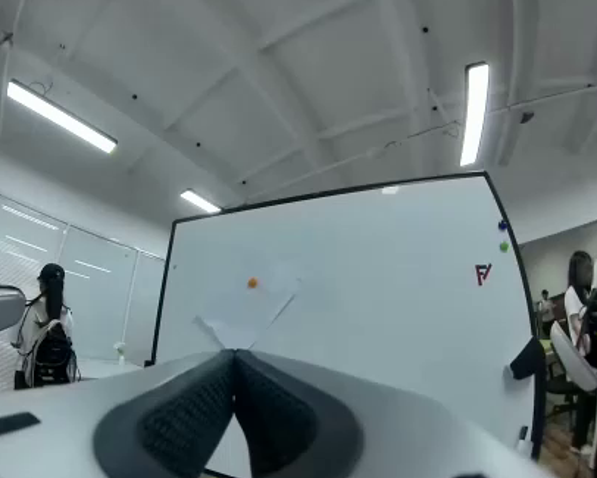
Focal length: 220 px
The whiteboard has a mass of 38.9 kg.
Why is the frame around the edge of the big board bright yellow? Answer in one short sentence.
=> The board's frame is black, not bright yellow.
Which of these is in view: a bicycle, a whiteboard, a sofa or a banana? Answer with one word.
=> Whiteboard
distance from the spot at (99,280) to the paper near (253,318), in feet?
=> 10.0 feet or so.
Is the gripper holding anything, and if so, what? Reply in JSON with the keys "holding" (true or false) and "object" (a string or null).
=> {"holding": false, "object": null}
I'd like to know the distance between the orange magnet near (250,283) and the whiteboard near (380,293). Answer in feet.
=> It's about 1.3 feet.
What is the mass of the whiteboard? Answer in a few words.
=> 38.9 kg
